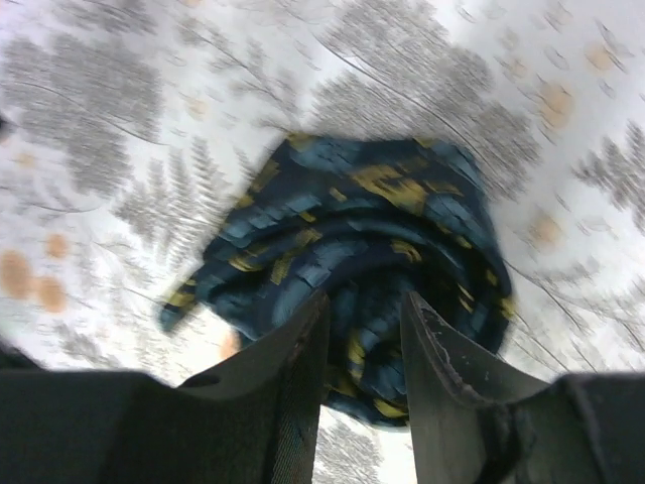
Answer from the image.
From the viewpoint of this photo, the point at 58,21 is 31.6 centimeters away.
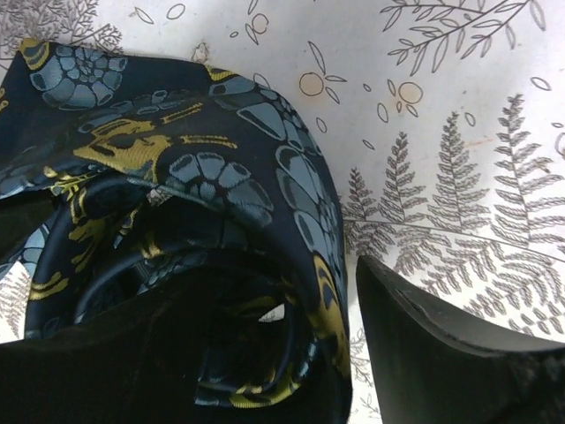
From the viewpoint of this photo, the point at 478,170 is 13.4 centimeters away.
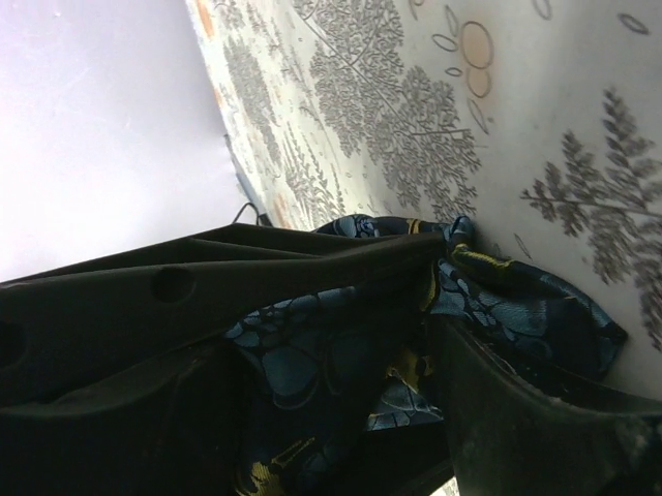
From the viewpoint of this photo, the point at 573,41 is 7.4 centimeters away.
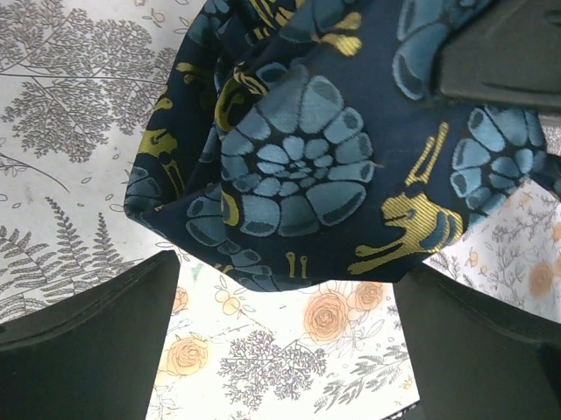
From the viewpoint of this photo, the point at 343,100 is 9.1 centimeters away.
